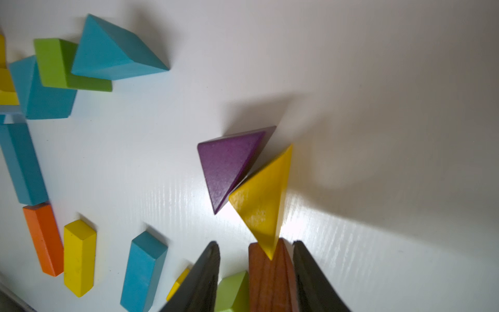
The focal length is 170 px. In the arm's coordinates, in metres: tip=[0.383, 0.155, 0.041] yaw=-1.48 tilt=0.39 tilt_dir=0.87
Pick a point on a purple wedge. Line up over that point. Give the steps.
Purple wedge: pixel (229, 164)
Where the gripper would land: (256, 245)
Gap right in the image ≈ -0.016 m
Gap up in the image ≈ 0.045 m
Image right, in the arm's axes = (cos(yaw), sin(yaw)) = (cos(-1.48), sin(-1.48)) = (0.091, -0.996)
Image up, in the arm's axes = (-sin(yaw), cos(yaw)) = (0.996, 0.091)
Move = gap right × image right + gap up × image up = -0.016 × (0.091, -0.996) + 0.045 × (0.996, 0.091) = (0.043, 0.020) m
Goal = tip + move = (0.383, 0.155) + (0.043, 0.020) = (0.426, 0.175) m
Length of the move = √(0.043² + 0.020²) = 0.047 m
Lined up before the move (within 0.02 m)? 0.047 ≥ 0.02, so no
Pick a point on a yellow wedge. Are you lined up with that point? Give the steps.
Yellow wedge: pixel (263, 200)
Where the gripper would land: (256, 245)
Gap right in the image ≈ 0.003 m
Gap up in the image ≈ 0.027 m
Image right, in the arm's axes = (cos(yaw), sin(yaw)) = (cos(-1.48), sin(-1.48)) = (0.091, -0.996)
Image up, in the arm's axes = (-sin(yaw), cos(yaw)) = (0.996, 0.091)
Move = gap right × image right + gap up × image up = 0.003 × (0.091, -0.996) + 0.027 × (0.996, 0.091) = (0.027, -0.001) m
Goal = tip + move = (0.383, 0.155) + (0.027, -0.001) = (0.410, 0.154) m
Length of the move = √(0.027² + (-0.001)²) = 0.027 m
Lined up (within 0.02 m)? 0.027 ≥ 0.02, so no
